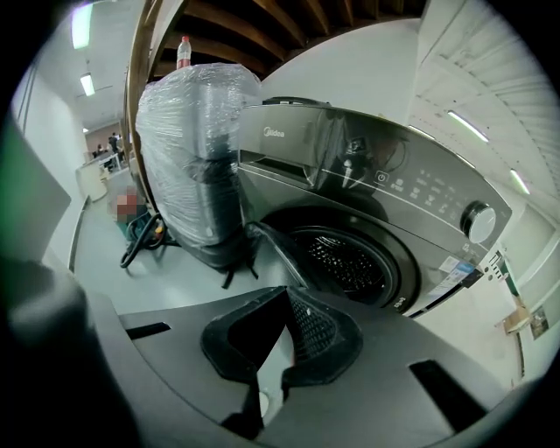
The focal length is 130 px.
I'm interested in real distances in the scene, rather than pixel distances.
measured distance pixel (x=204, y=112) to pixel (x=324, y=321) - 61.2cm
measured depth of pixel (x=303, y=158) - 20.2cm
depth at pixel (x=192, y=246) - 70.0cm
